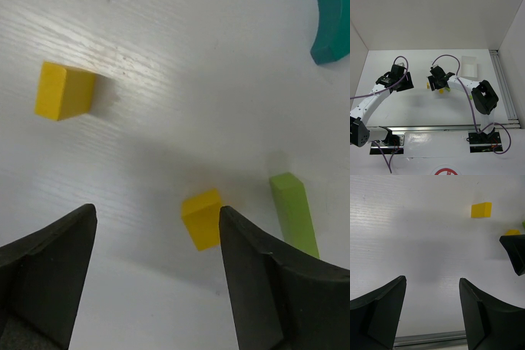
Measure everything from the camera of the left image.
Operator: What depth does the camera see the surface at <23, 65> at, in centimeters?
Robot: 17.9 centimeters
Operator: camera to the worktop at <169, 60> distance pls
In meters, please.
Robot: 0.176 meters
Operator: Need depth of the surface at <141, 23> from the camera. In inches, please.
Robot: 6.7 inches
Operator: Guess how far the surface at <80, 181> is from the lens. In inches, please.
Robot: 7.8 inches
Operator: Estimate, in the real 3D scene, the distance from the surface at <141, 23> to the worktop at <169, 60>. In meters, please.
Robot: 0.026 meters
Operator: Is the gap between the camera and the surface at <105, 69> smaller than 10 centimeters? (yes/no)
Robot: no
